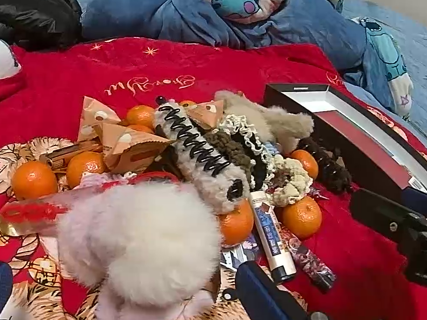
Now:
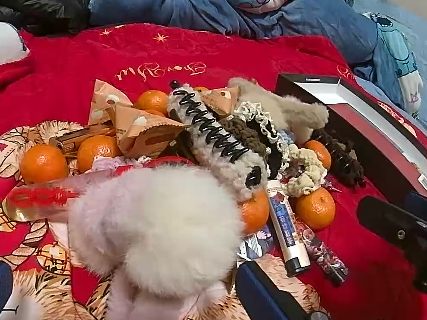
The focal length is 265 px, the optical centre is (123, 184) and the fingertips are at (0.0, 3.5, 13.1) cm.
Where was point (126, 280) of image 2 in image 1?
[112, 292]
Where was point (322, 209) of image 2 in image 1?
[308, 218]
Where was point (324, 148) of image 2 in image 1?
[310, 157]
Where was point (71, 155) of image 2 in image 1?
[61, 171]
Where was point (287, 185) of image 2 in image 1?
[273, 196]
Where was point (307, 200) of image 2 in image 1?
[292, 209]
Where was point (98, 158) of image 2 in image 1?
[86, 174]
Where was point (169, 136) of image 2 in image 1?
[154, 152]
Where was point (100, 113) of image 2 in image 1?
[89, 129]
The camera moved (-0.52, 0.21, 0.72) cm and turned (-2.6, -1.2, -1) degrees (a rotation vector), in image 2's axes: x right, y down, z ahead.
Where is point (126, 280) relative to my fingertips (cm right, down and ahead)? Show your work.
Match in image 1: (112, 292)
Lens distortion: small
Without the rotation = (112, 292) rotated by (2.6, 1.2, 1) degrees = (116, 278)
Disparity in x = 116 - 126 = -10 px
Pixels from centre = 116 - 123 = -7 px
Depth = (focal length × move right - pixels from centre × move ahead) / disparity = (265 × (-0.52) - (-7) × 0.72) / (-10) = (-137.8 - (-5.04)) / (-10) = -132.76 / (-10) = 13.3 cm
Right of the camera ≈ 0.2 cm
Down from the camera ≈ 5.1 cm
Offset = (right, down, depth) - fingertips = (0.2, 5.1, 13.3) - (0.0, 3.5, 13.1) = (0.2, 1.6, 0.2) cm
Between the fingers? maybe
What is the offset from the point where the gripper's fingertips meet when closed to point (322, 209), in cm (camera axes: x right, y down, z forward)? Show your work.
Match in image 1: (308, 218)
Lens distortion: too large to triangulate
Depth by eye ≈ 16.9 cm
Right of the camera ≈ 16.1 cm
Down from the camera ≈ 2.0 cm
Offset = (right, down, depth) - fingertips = (16.1, 2.0, 16.9) - (0.0, 3.5, 13.1) = (16.1, -1.5, 3.8) cm
Between the fingers? no
